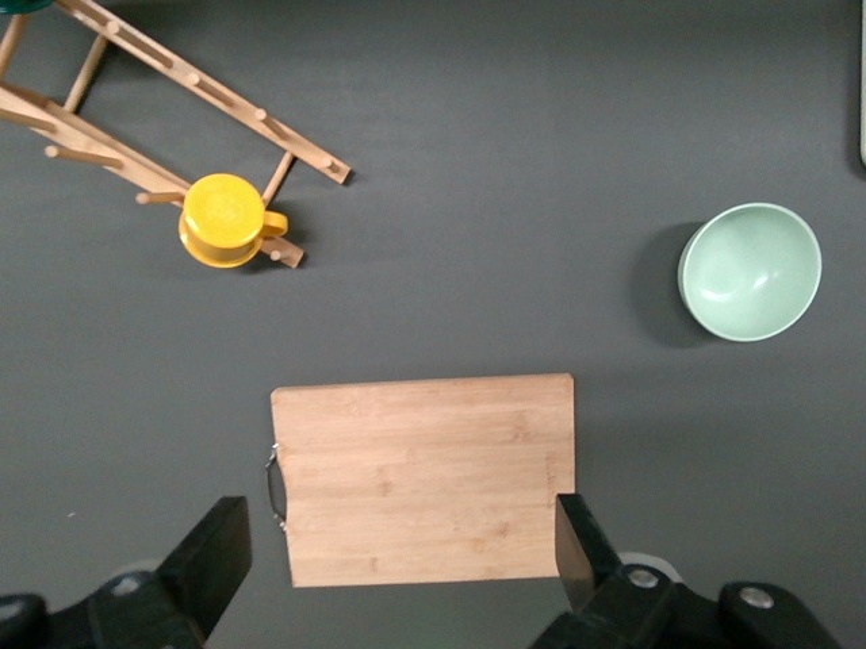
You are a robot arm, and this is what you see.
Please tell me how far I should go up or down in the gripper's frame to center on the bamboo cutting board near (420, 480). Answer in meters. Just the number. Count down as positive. 0.144
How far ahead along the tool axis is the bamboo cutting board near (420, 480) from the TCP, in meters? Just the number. 0.414
